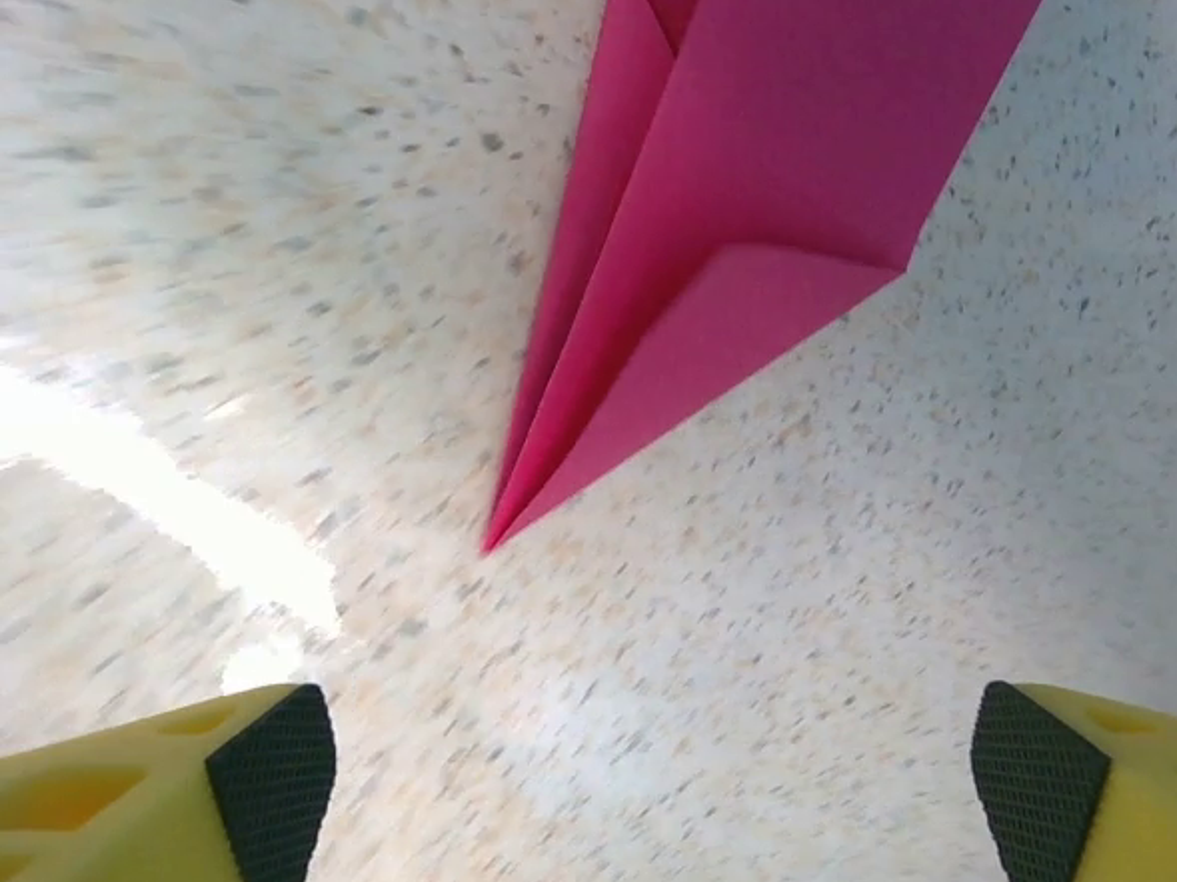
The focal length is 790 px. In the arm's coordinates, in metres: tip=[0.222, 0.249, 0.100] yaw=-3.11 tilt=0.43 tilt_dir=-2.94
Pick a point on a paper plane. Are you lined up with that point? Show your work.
Paper plane: pixel (760, 207)
Going straight down, the gripper lands at: (474, 441)
Offset right in the picture ≈ 0.068 m
Offset up in the picture ≈ 0.047 m
Picture right, in the arm's axes = (cos(yaw), sin(yaw)) = (cos(-3.11), sin(-3.11)) = (-1.000, -0.032)
Picture up, in the arm's axes = (-sin(yaw), cos(yaw)) = (0.032, -1.000)
Move = offset right × picture right + offset up × picture up = 0.068 × (-1.000, -0.032) + 0.047 × (0.032, -1.000) = (-0.066, -0.049) m
Goal = tip + move = (0.222, 0.249) + (-0.066, -0.049) = (0.156, 0.200) m
Distance to move = √((-0.066)² + (-0.049)²) = 0.082 m
Lined up (within 0.02 m)? 0.082 ≥ 0.02, so no
